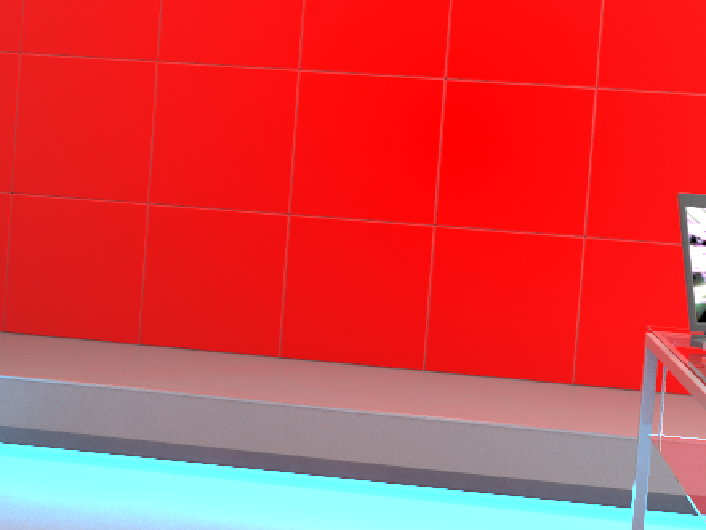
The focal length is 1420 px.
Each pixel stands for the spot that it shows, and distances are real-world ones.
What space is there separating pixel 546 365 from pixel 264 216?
1080 millimetres

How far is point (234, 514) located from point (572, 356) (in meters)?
1.52

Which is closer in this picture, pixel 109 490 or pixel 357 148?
pixel 109 490

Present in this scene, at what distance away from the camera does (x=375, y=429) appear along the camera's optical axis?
163 inches

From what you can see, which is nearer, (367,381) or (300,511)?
(300,511)

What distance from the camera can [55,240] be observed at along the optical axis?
4978 millimetres

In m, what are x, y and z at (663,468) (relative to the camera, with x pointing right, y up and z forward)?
(0.86, -0.56, 4.09)

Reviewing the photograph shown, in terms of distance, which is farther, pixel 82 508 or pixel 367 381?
pixel 367 381

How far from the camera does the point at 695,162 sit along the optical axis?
15.7 feet

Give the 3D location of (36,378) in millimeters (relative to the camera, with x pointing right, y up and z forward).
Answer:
(-946, -340, 4201)

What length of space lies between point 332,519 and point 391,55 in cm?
170

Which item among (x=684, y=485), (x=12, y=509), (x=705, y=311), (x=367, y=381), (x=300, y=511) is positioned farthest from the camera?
(x=367, y=381)

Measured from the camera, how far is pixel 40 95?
4.94 meters

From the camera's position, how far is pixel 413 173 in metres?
4.87

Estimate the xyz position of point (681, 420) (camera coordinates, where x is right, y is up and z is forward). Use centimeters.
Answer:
(98, -46, 441)

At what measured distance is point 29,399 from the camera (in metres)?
4.21

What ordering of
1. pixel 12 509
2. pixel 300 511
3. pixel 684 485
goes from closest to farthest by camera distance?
1. pixel 684 485
2. pixel 12 509
3. pixel 300 511

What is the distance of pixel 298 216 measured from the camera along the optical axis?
4.91 meters

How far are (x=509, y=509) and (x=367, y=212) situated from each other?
3.97 ft

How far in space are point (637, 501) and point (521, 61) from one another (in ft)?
7.02

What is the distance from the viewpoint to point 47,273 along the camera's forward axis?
4992 mm

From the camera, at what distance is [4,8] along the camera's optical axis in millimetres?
4918

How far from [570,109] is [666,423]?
3.66ft
